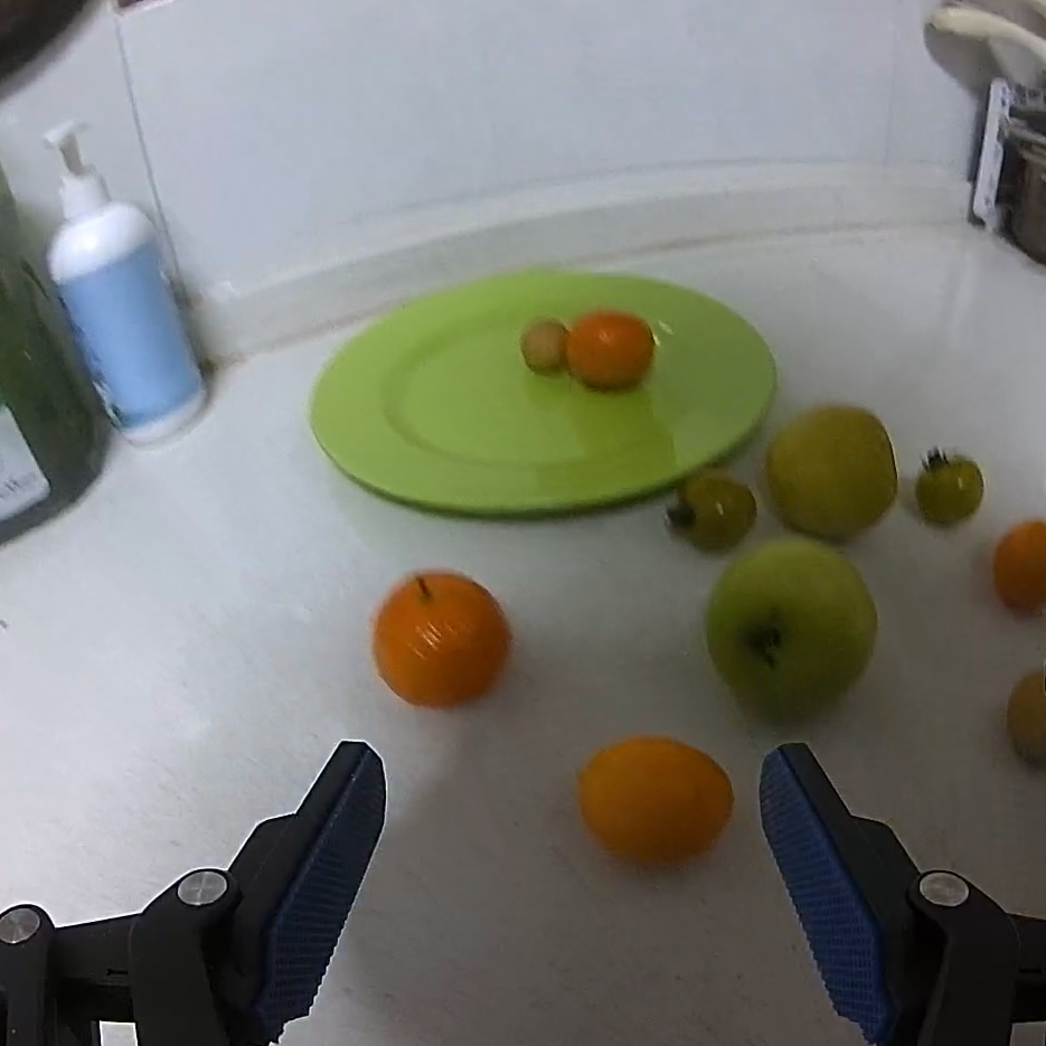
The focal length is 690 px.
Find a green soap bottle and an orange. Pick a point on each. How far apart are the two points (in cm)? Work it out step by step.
Green soap bottle: at (17, 384), depth ~ 24.4 cm
Orange: at (657, 798), depth ~ 15.4 cm
Gap in the image plane ~ 32.3 cm
Depth gap = 24.4 - 15.4 = 9.0 cm
Straight-line distance = sqrt(gap in the image plane**2 + depth gap**2) = sqrt(32.3**2 + 9.0**2) = 33.5 cm
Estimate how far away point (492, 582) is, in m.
0.24
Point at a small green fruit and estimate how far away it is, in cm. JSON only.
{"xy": [831, 465], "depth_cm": 22.2}
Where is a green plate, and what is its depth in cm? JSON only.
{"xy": [433, 410], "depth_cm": 31.6}
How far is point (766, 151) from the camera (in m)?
0.46
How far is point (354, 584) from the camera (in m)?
0.25
